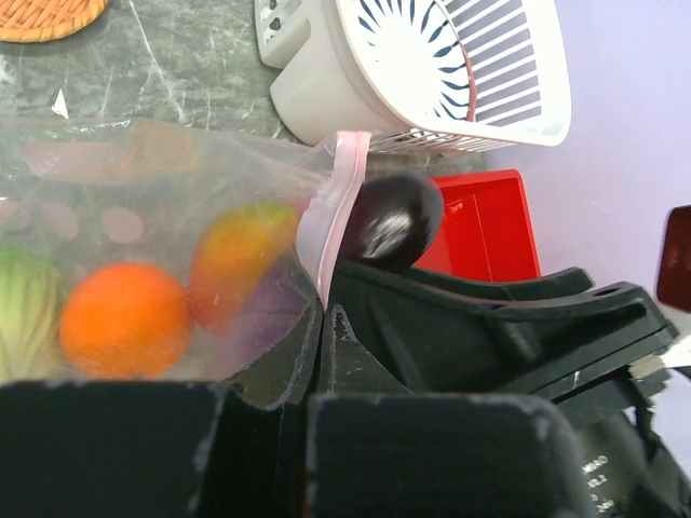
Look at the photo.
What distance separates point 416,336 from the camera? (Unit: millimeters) Approximately 152 millimeters.
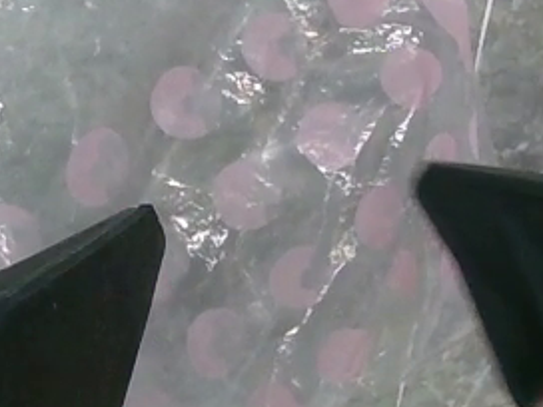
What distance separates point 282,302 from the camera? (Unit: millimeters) Approximately 357 millimeters.
